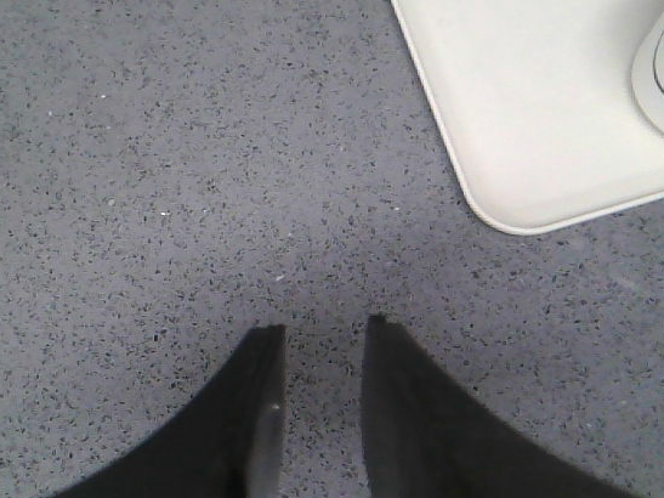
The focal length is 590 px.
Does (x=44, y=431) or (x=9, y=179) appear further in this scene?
(x=9, y=179)

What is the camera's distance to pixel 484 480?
6.8 cm

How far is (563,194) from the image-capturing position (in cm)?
34.3

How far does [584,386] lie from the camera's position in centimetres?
31.6

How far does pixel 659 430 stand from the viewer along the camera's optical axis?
1.009ft

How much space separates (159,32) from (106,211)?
0.424 feet

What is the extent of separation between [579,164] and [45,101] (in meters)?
0.335

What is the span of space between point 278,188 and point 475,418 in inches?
11.22

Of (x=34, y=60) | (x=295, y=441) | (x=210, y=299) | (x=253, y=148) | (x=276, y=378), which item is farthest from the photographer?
(x=34, y=60)

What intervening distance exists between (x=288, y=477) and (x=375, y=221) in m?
0.146

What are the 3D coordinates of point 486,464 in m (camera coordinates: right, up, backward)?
(0.018, -0.025, -0.071)

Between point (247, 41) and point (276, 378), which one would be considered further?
point (247, 41)

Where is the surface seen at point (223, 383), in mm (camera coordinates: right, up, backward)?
(-17, -21, -95)

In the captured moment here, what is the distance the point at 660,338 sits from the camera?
1.050 feet

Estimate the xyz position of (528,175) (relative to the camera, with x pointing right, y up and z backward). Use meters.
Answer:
(0.114, 0.043, -0.348)

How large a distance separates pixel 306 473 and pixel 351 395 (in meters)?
0.045

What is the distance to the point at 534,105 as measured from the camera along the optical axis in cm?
36.0

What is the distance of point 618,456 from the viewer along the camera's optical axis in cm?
30.6

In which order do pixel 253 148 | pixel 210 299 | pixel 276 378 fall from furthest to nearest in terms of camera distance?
pixel 253 148
pixel 210 299
pixel 276 378

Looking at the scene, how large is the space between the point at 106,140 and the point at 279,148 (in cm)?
11.1

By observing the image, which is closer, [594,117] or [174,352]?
[174,352]

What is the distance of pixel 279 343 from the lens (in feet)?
0.363

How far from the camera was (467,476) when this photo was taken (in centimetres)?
6.9
